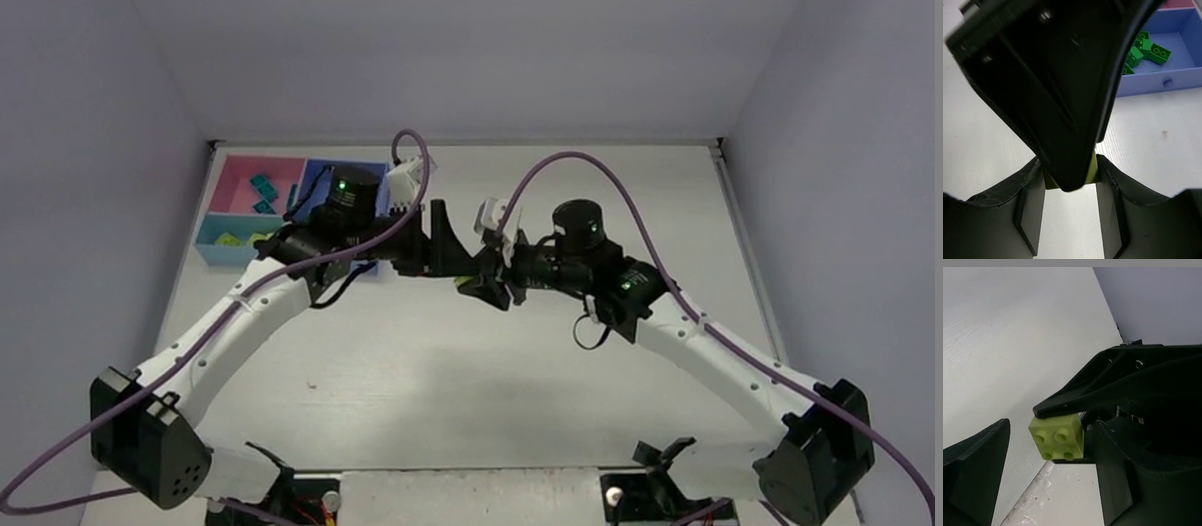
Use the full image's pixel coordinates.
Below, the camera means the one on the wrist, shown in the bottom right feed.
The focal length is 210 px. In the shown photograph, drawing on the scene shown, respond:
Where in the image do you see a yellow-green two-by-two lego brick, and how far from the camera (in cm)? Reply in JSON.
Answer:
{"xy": [1056, 438], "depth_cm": 13.7}

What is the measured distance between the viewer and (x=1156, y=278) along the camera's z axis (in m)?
0.594

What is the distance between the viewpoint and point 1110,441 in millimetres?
102

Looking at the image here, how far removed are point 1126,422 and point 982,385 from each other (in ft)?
0.886

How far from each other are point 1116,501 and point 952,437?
0.310 metres

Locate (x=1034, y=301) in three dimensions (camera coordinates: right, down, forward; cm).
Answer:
(-8.2, -20.4, 44.7)

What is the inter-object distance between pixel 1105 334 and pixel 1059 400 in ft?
1.770

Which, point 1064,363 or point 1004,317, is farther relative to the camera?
point 1064,363

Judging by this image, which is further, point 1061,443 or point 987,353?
point 987,353

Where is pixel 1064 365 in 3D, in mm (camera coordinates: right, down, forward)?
(-21, -74, 507)

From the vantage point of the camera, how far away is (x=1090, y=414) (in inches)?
21.83

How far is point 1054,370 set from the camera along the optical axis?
48.5 centimetres

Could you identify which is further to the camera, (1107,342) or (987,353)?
(1107,342)

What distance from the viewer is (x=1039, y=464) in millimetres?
444

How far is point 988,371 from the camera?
36.5 centimetres

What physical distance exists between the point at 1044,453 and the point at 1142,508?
0.093 meters

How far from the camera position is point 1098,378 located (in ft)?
0.484

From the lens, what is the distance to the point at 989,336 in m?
0.370
